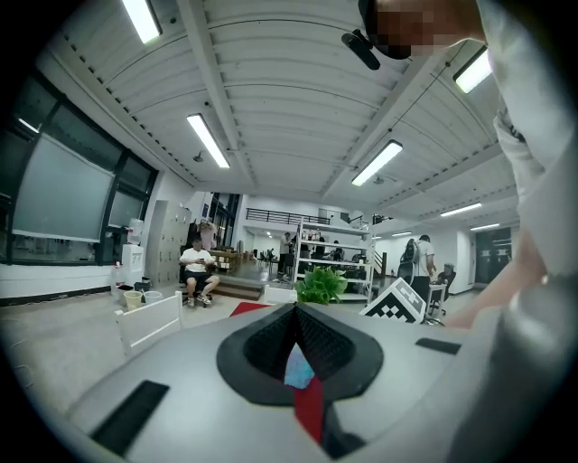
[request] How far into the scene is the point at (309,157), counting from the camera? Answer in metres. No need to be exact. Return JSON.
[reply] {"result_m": 2.3}
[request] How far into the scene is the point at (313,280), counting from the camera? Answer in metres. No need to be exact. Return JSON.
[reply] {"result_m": 0.6}
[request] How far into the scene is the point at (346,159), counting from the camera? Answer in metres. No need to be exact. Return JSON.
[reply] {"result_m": 2.1}
